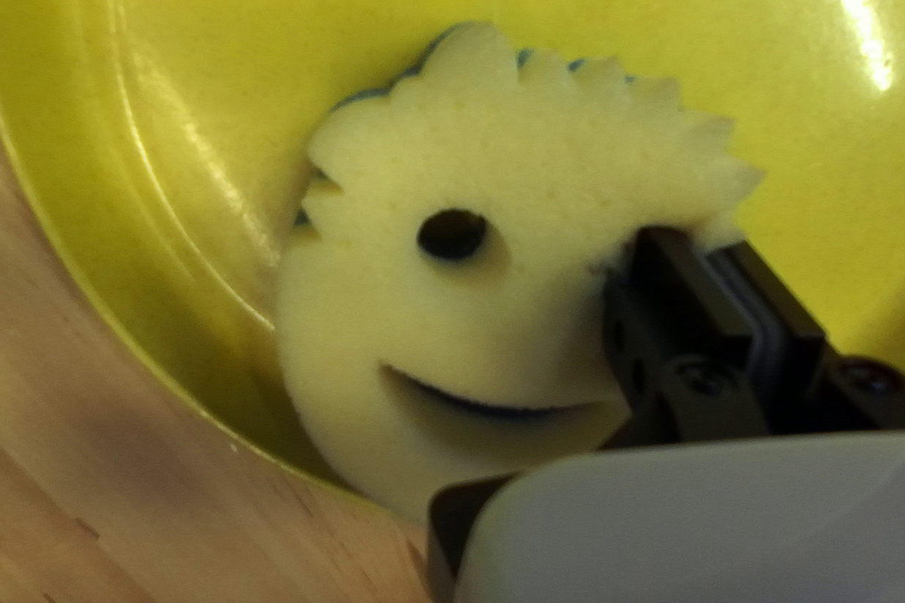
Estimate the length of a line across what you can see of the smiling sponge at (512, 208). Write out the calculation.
Real size ≈ 10.1 cm
Edges: (341, 474), (609, 59)
Size in pixels = √((609 − 341)² + (474 − 59)²) = 494 px
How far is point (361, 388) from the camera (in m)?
0.163
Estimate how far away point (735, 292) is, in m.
0.128
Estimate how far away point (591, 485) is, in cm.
7.5
